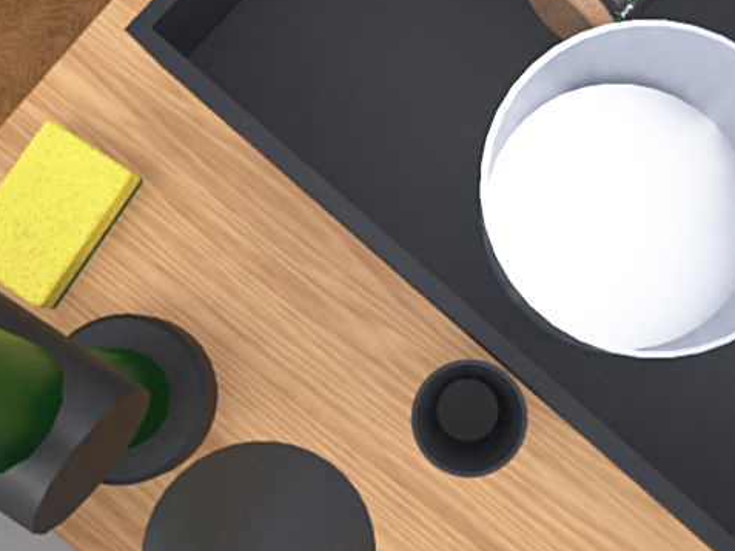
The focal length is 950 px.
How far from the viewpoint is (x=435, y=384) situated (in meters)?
0.58

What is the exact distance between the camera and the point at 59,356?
1.566 feet

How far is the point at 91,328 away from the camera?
64.6cm

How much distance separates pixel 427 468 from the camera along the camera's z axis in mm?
651

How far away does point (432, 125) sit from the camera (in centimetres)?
67.0

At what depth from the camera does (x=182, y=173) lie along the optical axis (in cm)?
68.6

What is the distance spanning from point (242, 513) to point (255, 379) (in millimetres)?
299

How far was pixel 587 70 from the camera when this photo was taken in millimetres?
617

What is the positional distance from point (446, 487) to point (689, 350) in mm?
205

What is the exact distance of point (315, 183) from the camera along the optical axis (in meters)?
0.60

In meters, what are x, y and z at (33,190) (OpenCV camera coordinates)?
(-0.225, -0.058, 0.666)

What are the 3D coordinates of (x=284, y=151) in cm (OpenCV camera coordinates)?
(-5.2, -7.8, 60.4)
